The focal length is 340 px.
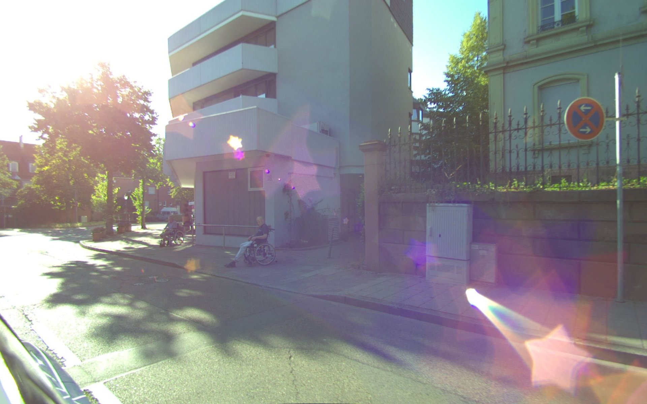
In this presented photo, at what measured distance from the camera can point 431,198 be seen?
669 centimetres

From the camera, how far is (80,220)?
126 feet

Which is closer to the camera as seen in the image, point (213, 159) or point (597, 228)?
point (597, 228)

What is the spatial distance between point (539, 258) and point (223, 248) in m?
10.6

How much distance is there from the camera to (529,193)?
563 centimetres

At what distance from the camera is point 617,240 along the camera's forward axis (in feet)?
16.3

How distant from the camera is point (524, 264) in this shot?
5700mm

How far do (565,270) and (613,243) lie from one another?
29.0 inches

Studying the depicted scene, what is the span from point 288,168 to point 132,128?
1300 centimetres

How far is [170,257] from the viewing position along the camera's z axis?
1103cm

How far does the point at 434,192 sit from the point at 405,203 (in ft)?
2.25

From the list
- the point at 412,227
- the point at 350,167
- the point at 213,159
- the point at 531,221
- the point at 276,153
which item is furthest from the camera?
the point at 350,167

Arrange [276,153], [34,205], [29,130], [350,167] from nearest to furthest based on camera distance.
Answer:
[276,153] < [350,167] < [29,130] < [34,205]

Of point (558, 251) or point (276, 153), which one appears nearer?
point (558, 251)

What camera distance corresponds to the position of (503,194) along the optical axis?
585 cm

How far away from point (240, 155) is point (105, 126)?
1074cm

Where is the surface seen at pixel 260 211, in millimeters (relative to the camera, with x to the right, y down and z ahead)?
(-2108, 373, 12216)

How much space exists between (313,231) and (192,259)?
13.8 feet

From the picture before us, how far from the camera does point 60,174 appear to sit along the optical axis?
33401 mm

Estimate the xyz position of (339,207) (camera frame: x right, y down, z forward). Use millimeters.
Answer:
(1001, 327, 16054)

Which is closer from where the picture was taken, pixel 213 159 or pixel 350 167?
pixel 213 159

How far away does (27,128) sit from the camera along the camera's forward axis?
60.5 feet

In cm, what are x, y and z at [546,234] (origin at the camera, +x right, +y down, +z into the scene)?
(376, 54, 555)
